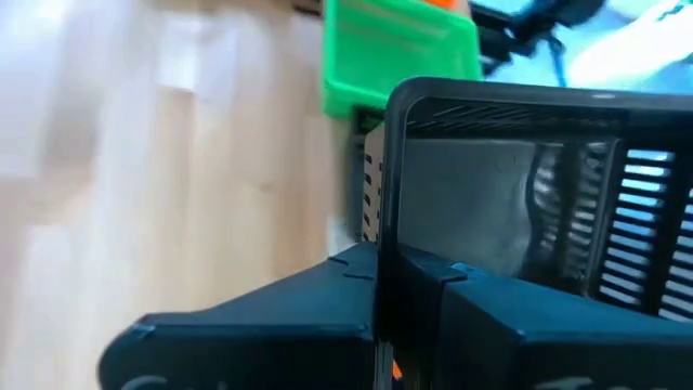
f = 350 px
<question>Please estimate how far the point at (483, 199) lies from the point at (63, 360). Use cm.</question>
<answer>40.0</answer>
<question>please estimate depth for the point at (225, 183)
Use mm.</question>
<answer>432</answer>
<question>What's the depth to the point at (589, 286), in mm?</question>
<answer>181</answer>
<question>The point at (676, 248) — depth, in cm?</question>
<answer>16.2</answer>
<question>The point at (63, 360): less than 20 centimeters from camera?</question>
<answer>No.</answer>
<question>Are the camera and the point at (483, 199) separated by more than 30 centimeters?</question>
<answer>No.</answer>
